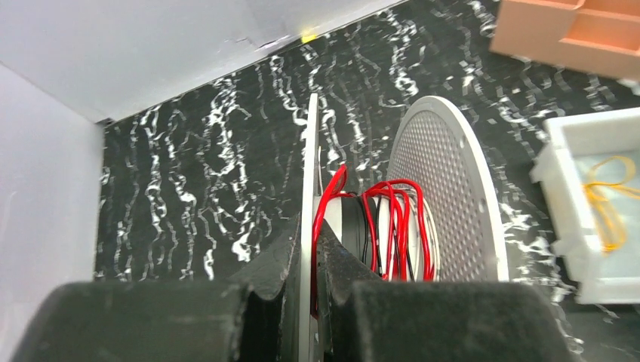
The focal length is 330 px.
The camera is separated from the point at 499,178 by 40cm.
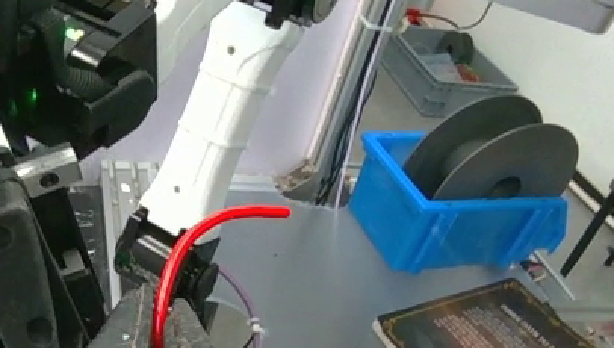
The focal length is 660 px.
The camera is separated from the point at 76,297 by 22cm.
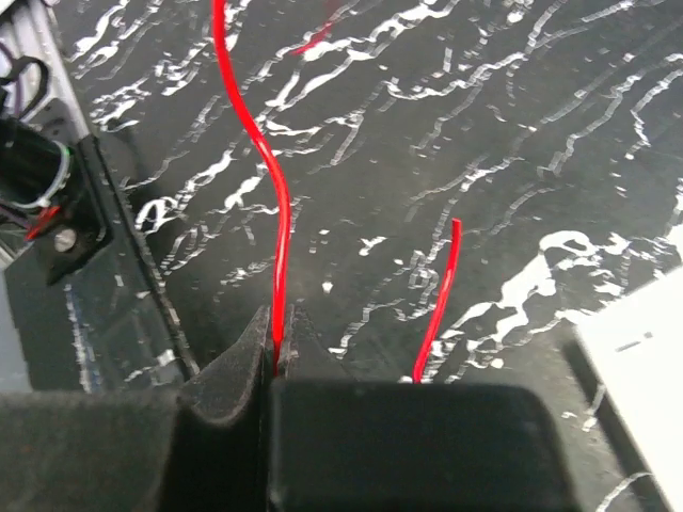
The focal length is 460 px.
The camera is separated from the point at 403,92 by 30cm.
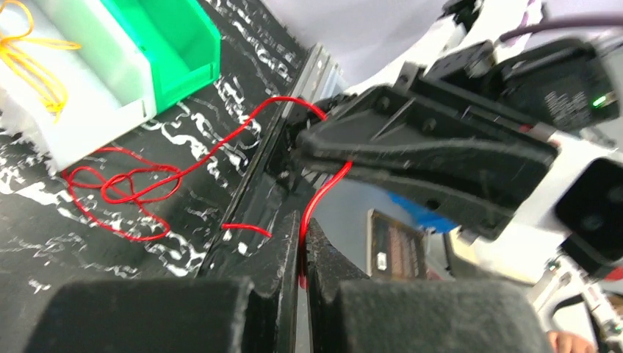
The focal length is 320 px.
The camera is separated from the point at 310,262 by 9cm.
